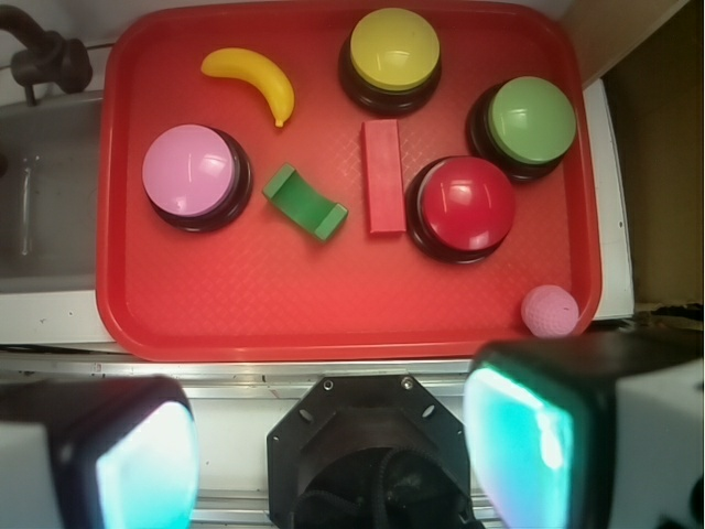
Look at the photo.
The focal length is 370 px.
- If you stretched a string from the pink button at pixel x=193, y=173 straight to the red block at pixel x=384, y=175, how long would it be? In millimetres, please. Leave out the unit.
= 145
- If you stretched a string from the banana at pixel x=256, y=79 straight to the red tray at pixel x=331, y=320, how long would it be? In millimetres, please. Leave out the unit.
= 205
- If you stretched a string from the yellow button at pixel x=393, y=52 straight to the green arched block at pixel x=305, y=201, how long would it be? In millimetres, please. Leave out the unit.
= 132
- If you stretched a string from pixel x=65, y=365 straight to pixel x=465, y=56, how long would it be? In millimetres, please. Leave out the unit.
= 436
- If you stretched a string from pixel x=231, y=436 straight to pixel x=470, y=67, how long would it be? In millimetres, please. Leave out the unit.
= 369
